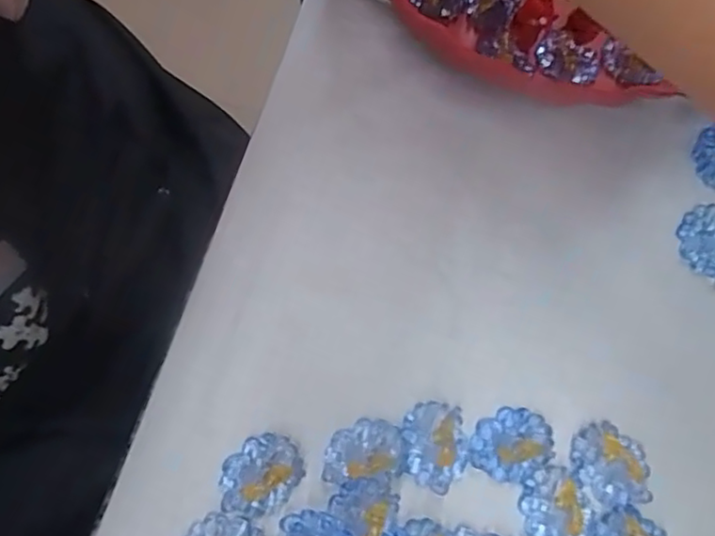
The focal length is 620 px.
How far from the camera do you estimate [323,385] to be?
0.285 m

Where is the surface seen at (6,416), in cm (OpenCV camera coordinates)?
(-19.6, 8.3, 34.2)

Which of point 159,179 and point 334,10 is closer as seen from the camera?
point 334,10

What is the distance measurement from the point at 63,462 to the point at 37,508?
0.027 m

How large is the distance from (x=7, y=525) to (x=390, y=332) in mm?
241

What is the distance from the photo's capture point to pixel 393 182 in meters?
0.321

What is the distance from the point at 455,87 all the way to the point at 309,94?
79 mm

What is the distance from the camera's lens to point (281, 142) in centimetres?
31.8

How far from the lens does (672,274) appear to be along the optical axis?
0.312m

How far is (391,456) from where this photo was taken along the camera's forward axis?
0.270 meters

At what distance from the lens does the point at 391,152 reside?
32.5 cm

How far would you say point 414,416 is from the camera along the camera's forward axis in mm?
281

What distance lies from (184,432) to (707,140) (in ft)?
1.002

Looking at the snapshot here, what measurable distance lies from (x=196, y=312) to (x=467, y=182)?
0.499ft

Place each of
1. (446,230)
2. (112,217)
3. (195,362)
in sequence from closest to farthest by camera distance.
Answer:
(195,362) < (446,230) < (112,217)

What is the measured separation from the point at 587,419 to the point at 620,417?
0.016 meters

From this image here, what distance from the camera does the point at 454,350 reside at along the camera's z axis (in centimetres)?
29.3

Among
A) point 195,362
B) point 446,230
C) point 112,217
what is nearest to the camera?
point 195,362

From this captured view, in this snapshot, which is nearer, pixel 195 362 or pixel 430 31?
pixel 195 362

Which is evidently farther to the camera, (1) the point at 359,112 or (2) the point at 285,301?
(1) the point at 359,112

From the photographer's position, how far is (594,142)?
33.4 cm

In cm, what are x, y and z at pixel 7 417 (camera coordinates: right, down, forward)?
(-19.6, 8.3, 34.2)

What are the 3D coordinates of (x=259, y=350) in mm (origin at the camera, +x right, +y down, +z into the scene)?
(-46, 38, 287)
